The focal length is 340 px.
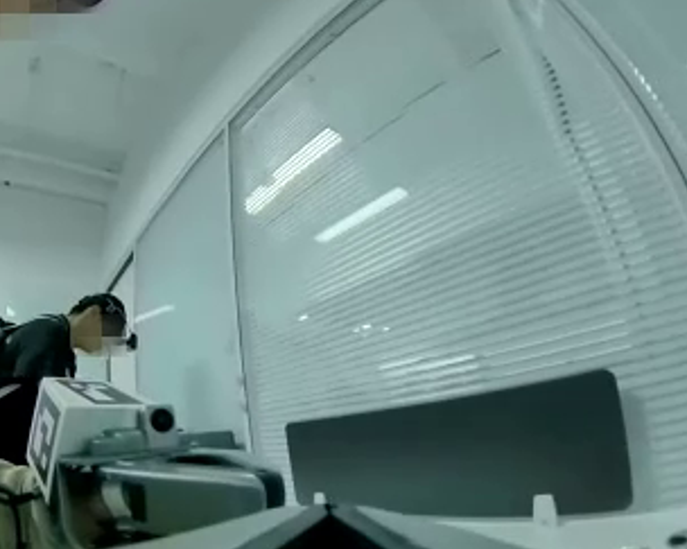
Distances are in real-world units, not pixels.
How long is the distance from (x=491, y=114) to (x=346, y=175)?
1.425ft

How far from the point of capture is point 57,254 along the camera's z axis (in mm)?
2810

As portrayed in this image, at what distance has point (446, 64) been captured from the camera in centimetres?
88.7

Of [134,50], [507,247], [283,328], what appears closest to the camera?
[507,247]

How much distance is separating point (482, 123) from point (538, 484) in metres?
0.784

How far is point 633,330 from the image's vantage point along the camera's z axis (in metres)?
0.497

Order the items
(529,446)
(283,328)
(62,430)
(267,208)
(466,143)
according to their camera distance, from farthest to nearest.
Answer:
(267,208)
(283,328)
(466,143)
(529,446)
(62,430)

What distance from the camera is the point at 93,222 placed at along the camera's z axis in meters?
3.130

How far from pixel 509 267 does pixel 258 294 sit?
0.819 m

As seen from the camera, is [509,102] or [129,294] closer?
[509,102]

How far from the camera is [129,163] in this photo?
9.505ft

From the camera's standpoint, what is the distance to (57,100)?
7.724 ft

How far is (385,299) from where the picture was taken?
2.770ft

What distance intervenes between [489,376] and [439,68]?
82.0 centimetres

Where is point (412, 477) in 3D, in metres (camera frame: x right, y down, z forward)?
(0.149, 0.422, 0.628)

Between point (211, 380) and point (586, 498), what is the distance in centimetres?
127.6

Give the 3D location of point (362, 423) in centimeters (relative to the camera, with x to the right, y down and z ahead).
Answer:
(4.6, 34.3, 73.8)

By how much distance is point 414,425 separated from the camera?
65.6cm

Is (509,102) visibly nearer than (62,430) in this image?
No

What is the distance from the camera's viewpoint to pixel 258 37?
1.659 metres

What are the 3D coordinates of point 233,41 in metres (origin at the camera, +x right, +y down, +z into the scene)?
(-0.644, -1.439, 1.884)

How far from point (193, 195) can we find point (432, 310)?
4.792ft

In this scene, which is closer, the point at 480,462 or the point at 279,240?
the point at 480,462
